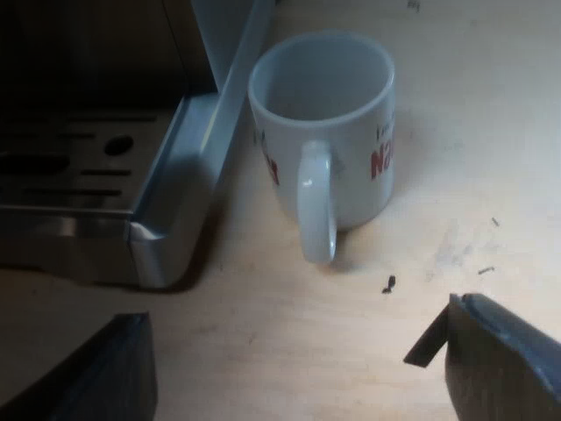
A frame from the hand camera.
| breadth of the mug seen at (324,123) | 7.7 cm |
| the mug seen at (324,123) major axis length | 13.7 cm |
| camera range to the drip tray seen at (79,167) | 33.0 cm |
